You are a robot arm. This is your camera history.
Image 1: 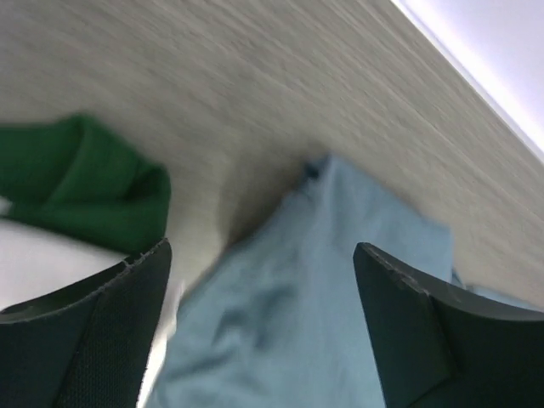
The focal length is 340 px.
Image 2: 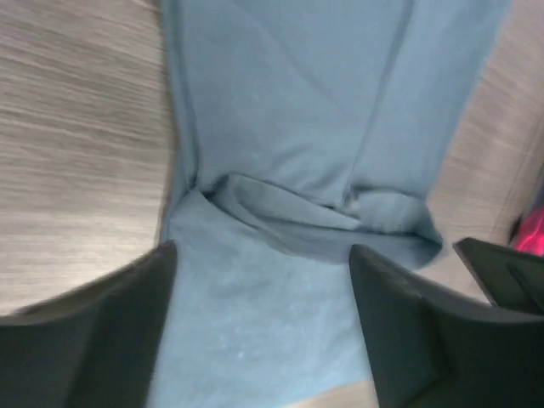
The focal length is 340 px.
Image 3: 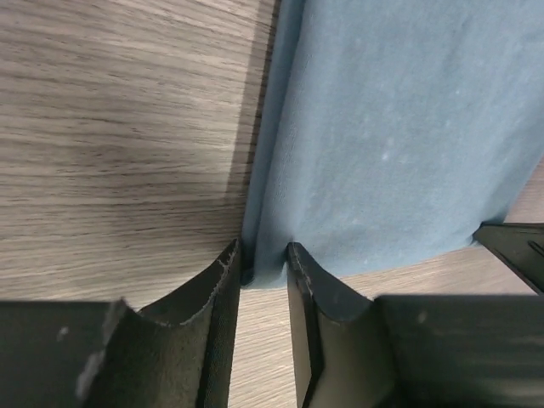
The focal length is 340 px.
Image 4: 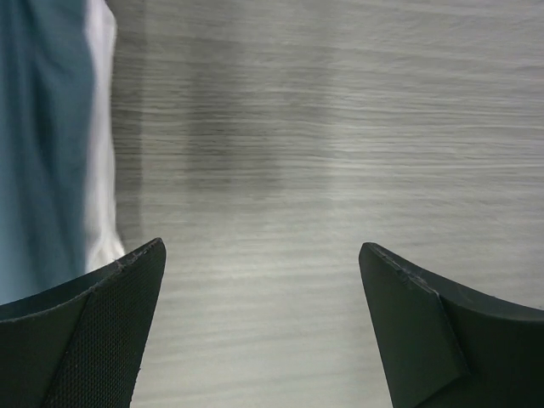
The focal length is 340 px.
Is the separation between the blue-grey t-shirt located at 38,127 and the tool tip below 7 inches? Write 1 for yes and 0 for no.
1

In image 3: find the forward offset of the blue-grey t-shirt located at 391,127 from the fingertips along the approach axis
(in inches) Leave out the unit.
2.1

